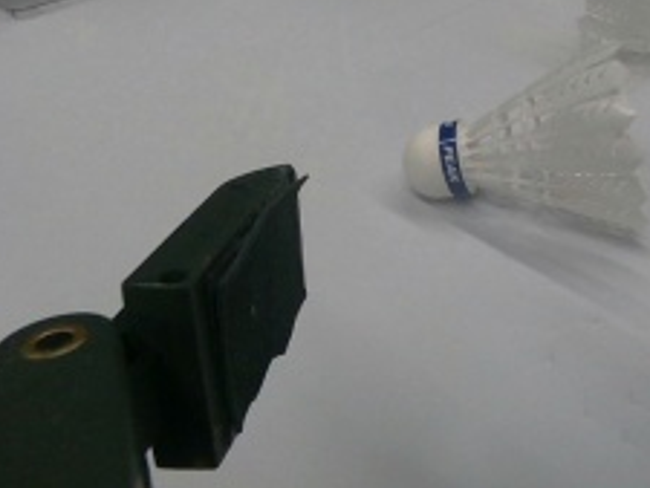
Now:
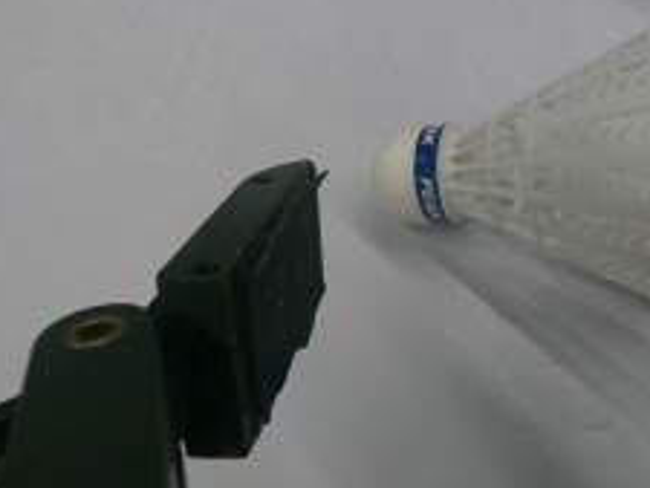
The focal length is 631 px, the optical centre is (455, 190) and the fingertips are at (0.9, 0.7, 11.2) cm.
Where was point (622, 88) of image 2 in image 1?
[588, 80]
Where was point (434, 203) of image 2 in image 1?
[455, 169]
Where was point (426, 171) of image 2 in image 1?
[449, 150]
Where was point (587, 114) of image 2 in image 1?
[564, 102]
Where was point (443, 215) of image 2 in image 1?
[463, 184]
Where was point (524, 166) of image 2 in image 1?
[519, 143]
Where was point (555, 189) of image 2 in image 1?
[544, 157]
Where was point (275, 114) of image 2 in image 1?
[321, 146]
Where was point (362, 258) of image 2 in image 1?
[395, 228]
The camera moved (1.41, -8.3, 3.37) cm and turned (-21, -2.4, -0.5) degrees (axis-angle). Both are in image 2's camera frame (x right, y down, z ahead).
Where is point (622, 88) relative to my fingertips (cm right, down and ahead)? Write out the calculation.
Match in image 1: (588, 80)
Lens distortion: small
With the camera's turn undone = (588, 80) rotated by (21, 2.4, 0.5) degrees = (640, -189)
Shift in y = -189 - 88 = -277 px
Pixels from centre = -189 - 190 = -379 px
Depth = (focal length · move down - pixels from centre · move ahead) / shift = (631 · (-8.3) - (-379) · 3.37) / (-277) = (-5237.3 - (-1277.23)) / (-277) = -3960.07 / (-277) = 14.3 cm
Right of the camera = (x - centre x) · depth / focal length = (622 - 455) · 14.3 / 631 = 3.8 cm
Down from the camera = (y - centre y) · depth / focal length = (88 - 190) · 14.3 / 631 = -2.3 cm
From the fingertips = (right, down, depth) - fingertips = (3.8, -2.3, 14.3) - (0.9, 0.7, 11.2) = (2.9, -3.0, 3.1) cm
Between the fingers? no
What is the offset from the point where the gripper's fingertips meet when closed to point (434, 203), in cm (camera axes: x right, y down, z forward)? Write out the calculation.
Match in image 1: (455, 169)
Lens distortion: small
With the camera's turn undone = (455, 169) rotated by (21, 2.4, 0.5) degrees = (484, -77)
Shift in y = -77 - 203 = -280 px
Pixels from centre = -77 - 190 = -267 px
Depth = (focal length · move down - pixels from centre · move ahead) / shift = (631 · (-8.3) - (-267) · 3.37) / (-280) = (-5237.3 - (-899.79)) / (-280) = -4337.51 / (-280) = 15.5 cm
Right of the camera = (x - centre x) · depth / focal length = (434 - 455) · 15.5 / 631 = -0.5 cm
Down from the camera = (y - centre y) · depth / focal length = (203 - 190) · 15.5 / 631 = 0.3 cm
From the fingertips = (right, down, depth) - fingertips = (-0.5, 0.3, 15.5) - (0.9, 0.7, 11.2) = (-1.4, -0.4, 4.3) cm
Between the fingers? no
